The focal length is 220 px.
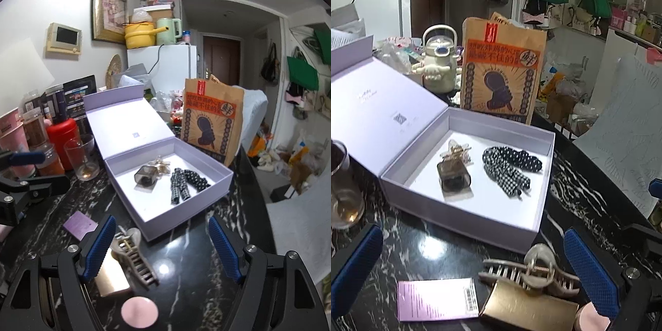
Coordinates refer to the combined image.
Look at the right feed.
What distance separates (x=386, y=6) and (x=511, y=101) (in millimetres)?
844

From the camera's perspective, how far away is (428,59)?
1.709ft

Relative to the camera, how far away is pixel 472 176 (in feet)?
1.215

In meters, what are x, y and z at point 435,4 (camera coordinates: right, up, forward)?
(-0.963, 2.776, 2.919)

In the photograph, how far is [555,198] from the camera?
36.2cm

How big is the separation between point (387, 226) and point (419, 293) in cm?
11.6

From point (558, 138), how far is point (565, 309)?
378 millimetres

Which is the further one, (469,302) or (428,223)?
(428,223)

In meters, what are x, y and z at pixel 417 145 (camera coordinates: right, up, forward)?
(-0.131, 0.033, 0.348)

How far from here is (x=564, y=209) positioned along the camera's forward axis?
0.344 metres

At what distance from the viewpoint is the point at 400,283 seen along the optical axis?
0.689ft

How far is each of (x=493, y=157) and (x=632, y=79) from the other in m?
0.761

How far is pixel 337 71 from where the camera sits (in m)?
0.311

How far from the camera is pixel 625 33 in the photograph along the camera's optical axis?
1.244 meters

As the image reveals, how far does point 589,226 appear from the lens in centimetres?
32.3

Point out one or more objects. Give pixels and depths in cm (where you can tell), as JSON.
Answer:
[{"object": "purple card", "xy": [436, 299], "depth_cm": 20.5}, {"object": "gold card", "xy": [530, 310], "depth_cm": 18.9}, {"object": "white kettle", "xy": [438, 60], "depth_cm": 51.6}, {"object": "pink round compact", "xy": [592, 321], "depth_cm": 19.3}, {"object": "smoky hair clip", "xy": [454, 175], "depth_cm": 33.4}, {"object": "open lilac box", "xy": [530, 228]}]

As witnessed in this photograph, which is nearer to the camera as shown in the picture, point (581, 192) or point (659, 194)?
point (659, 194)

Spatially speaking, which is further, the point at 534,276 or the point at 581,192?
the point at 581,192
